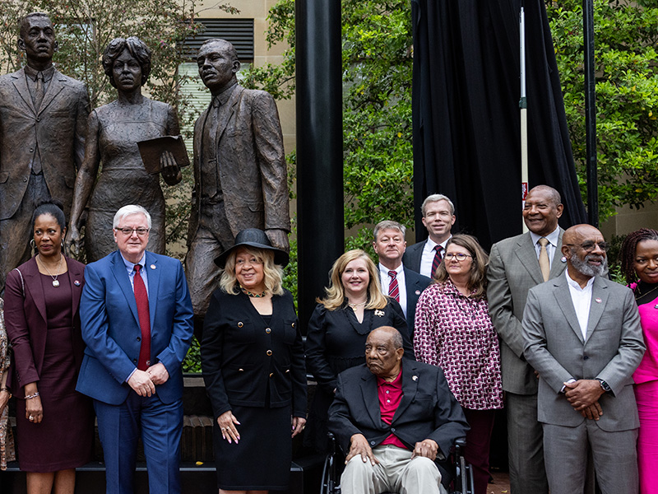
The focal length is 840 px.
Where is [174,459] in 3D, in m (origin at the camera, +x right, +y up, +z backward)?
(-0.86, -1.18, -4.63)

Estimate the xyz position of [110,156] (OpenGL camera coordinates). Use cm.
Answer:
(-154, 64, -583)

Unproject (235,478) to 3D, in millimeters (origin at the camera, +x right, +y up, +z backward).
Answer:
(-500, -1240, -4466)

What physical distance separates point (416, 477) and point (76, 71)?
921 cm

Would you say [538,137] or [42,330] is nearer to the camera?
[42,330]

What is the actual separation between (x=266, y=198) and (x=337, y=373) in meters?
1.46

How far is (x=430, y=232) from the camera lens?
5.69m

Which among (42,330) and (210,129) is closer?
(42,330)

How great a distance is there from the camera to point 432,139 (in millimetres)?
6169

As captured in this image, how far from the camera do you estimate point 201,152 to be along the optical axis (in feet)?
19.3

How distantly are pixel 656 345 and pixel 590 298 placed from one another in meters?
0.43

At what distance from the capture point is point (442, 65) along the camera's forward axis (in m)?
6.15

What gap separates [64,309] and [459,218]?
294cm

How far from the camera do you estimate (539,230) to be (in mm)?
5180

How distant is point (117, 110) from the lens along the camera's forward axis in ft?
19.3

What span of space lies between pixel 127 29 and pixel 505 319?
8472mm

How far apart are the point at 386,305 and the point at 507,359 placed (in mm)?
786

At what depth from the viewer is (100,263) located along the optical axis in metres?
4.66

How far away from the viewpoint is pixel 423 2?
634cm

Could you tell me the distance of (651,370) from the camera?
185 inches

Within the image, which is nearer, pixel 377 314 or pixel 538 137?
pixel 377 314
